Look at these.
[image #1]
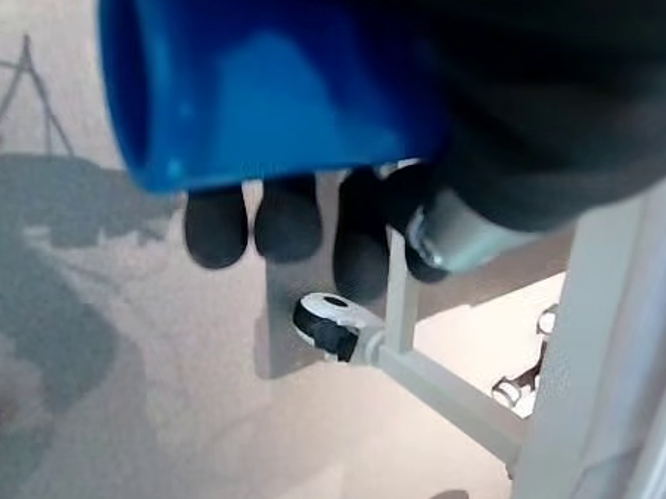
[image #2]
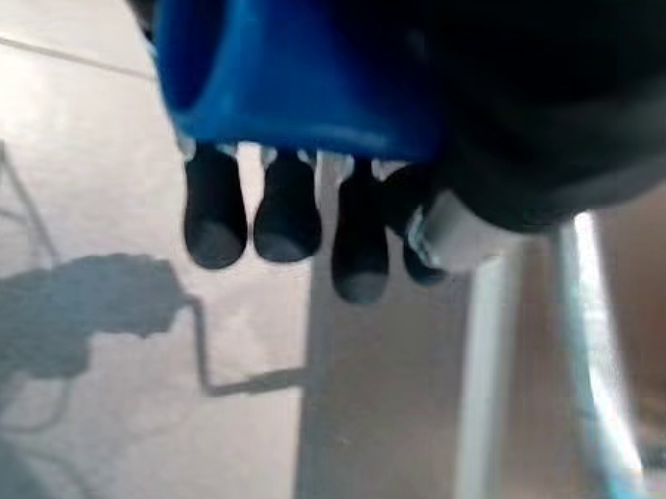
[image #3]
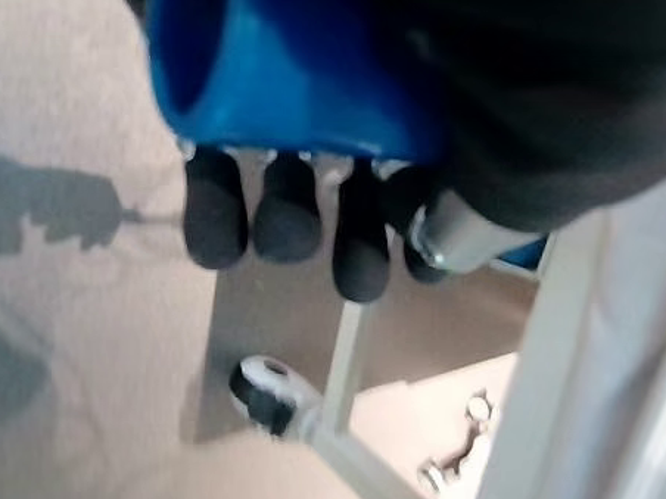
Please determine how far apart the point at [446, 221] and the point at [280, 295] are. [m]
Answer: About 0.645 metres apart.
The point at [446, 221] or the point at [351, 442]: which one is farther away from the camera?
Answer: The point at [351, 442], by depth.
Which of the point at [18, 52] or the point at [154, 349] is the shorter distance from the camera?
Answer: The point at [18, 52].
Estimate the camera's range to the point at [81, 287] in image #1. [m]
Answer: Estimated at 0.548 metres.
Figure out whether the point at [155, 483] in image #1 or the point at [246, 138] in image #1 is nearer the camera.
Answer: The point at [246, 138] in image #1 is closer to the camera.
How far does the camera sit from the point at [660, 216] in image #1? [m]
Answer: That's 0.213 metres.
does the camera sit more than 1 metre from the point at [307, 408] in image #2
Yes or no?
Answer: No
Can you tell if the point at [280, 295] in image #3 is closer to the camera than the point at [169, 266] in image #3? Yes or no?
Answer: No
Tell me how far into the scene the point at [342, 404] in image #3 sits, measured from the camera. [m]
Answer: The camera is 0.568 metres from the point at [342, 404] in image #3.
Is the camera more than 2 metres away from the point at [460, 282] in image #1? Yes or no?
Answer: No
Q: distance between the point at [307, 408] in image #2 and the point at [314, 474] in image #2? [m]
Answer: Estimated: 0.091 metres.
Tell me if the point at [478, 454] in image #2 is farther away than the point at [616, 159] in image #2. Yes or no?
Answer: Yes
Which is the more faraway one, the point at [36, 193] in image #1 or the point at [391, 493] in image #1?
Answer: The point at [391, 493] in image #1.
